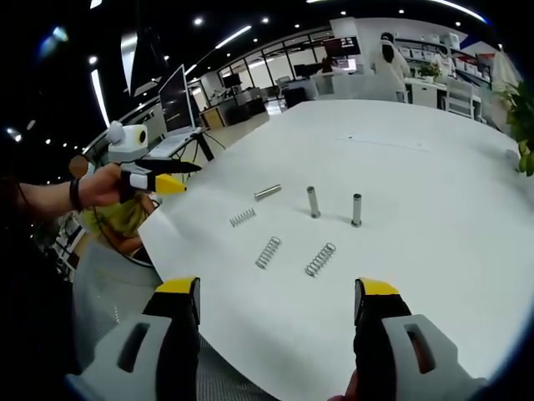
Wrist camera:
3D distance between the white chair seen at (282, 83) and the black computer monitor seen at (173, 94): 5.156 metres
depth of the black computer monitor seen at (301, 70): 4.108 metres
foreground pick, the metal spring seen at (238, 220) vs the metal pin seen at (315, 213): The metal pin
